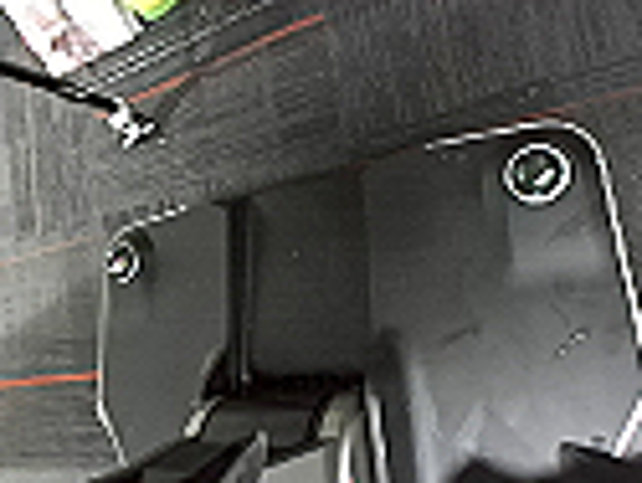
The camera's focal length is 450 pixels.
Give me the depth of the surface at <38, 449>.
about 113.6 cm
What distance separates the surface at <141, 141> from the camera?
about 100.9 cm
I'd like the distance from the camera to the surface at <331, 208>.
about 55.6 cm
